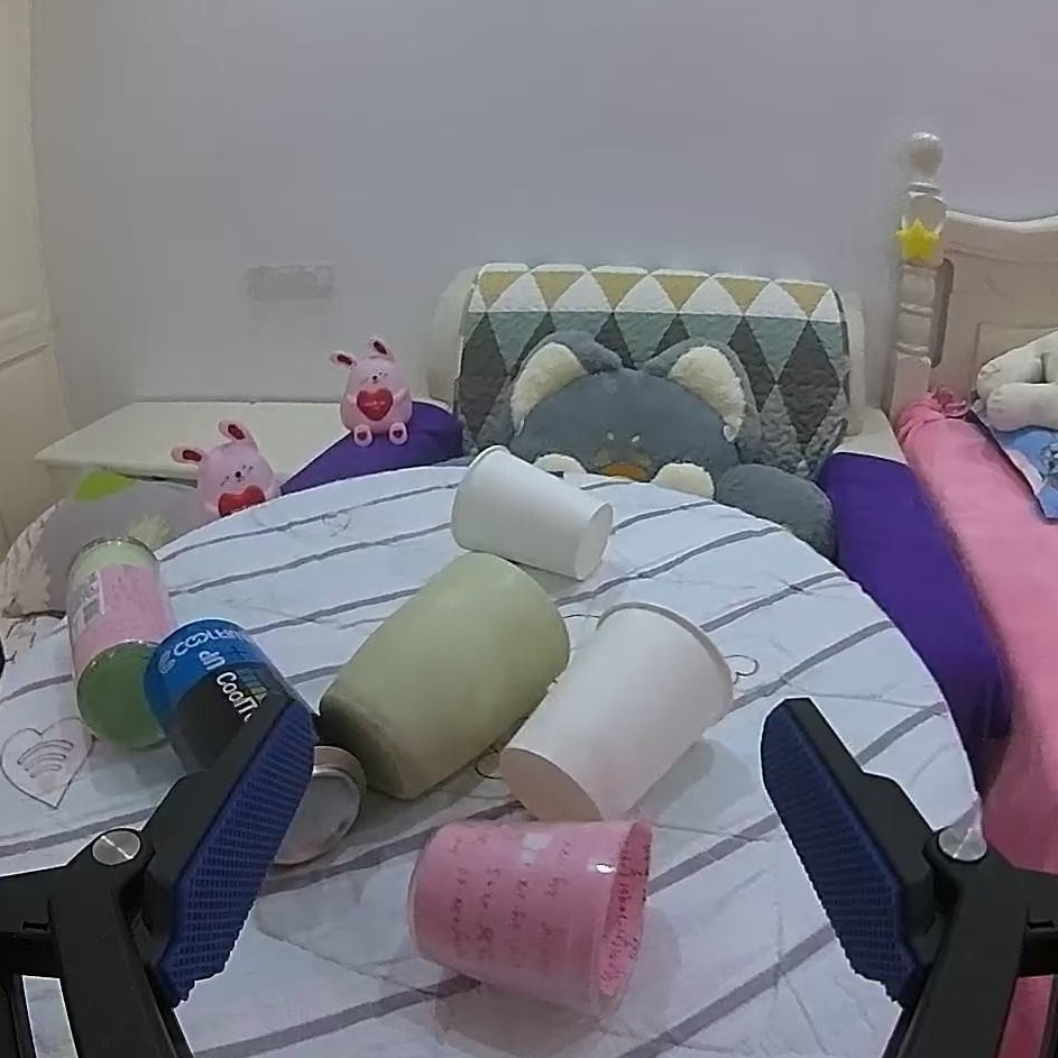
Reading the photo as a north-up map, which of the pink cup located at (536, 909) or the white paper cup located at (636, 697) would you reach first when walking in from its northern edge? Answer in JSON. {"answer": "the white paper cup"}
With y measured upward from the image's bottom edge, which of the frosted green cup located at (475, 651) or the grey plush cat comes first when sorting by y descending? Answer in JSON. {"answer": "the grey plush cat"}
Would a rightward swipe starting at the grey plush cat, as seen by the camera, head toward the frosted green cup located at (475, 651)? Answer in JSON. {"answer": "no"}
Going from the bottom of the image toward the top, which do you get to later: the grey plush cat or the white paper cup located at (636, 697)? Answer in JSON. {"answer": "the grey plush cat"}
If you rotated the image a full 360 degrees, which side of the grey plush cat would the frosted green cup located at (475, 651) be on, right or left? Answer in JSON. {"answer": "left"}
Subtracting the camera distance of the grey plush cat from that of the frosted green cup located at (475, 651), is the result positive or negative? Answer in JSON. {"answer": "negative"}
